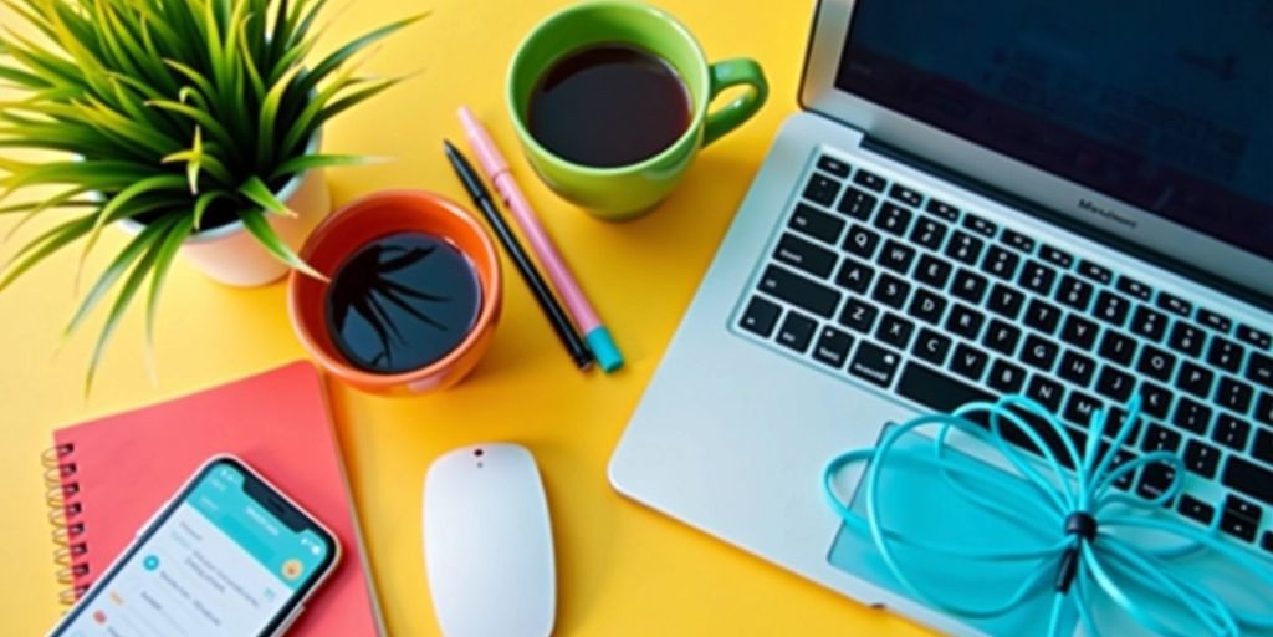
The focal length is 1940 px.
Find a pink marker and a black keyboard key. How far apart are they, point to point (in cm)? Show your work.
Pink marker: pixel (541, 244), depth ≈ 90.6 cm
Black keyboard key: pixel (937, 388), depth ≈ 87.3 cm
Offset in the image plane ≈ 19.2 cm
Depth offset = 90.6 - 87.3 = 3.3 cm
Total distance = √(offset in the image plane² + depth offset²) = √(19.2² + 3.3²) = 19.5 cm
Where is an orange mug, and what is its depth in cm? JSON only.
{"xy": [374, 228], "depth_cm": 87.8}
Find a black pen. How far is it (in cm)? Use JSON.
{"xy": [521, 258], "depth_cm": 90.6}
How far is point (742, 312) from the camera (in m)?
0.89
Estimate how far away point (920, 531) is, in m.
0.85
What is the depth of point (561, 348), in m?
0.90
